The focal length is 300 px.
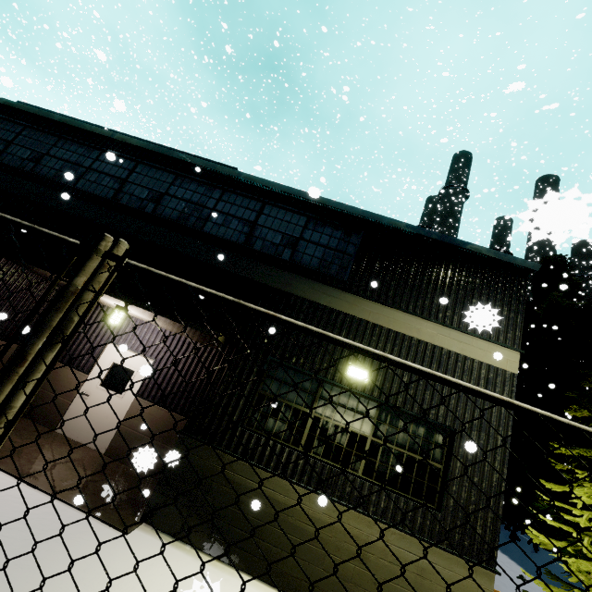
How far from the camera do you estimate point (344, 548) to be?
5113 mm

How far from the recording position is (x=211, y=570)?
4750 millimetres

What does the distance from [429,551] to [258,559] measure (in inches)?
116

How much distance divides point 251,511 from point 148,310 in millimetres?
4304

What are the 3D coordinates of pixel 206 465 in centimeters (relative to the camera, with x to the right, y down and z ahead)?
(-168, 319, 556)

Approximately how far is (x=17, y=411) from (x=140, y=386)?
305 inches

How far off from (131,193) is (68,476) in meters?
6.66

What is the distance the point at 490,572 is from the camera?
500 cm

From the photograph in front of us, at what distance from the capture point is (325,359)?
6277 millimetres

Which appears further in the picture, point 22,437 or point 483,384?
point 22,437

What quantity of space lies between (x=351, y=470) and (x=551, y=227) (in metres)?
6.14

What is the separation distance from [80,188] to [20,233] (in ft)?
5.98

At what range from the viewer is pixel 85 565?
382 centimetres

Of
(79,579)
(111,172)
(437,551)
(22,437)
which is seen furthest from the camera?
(111,172)

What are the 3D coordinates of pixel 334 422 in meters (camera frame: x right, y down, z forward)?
(0.77, 2.55, 5.97)

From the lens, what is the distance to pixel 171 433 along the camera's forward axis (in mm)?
7574

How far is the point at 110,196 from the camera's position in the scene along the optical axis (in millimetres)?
7965

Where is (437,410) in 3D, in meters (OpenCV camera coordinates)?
(2.82, 2.28, 5.92)

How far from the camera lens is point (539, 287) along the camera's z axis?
18.6 metres

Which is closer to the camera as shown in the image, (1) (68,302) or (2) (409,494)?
(1) (68,302)

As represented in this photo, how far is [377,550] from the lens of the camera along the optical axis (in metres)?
5.11

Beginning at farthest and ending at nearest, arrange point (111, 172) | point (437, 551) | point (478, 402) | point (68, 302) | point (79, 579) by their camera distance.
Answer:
1. point (111, 172)
2. point (478, 402)
3. point (437, 551)
4. point (79, 579)
5. point (68, 302)
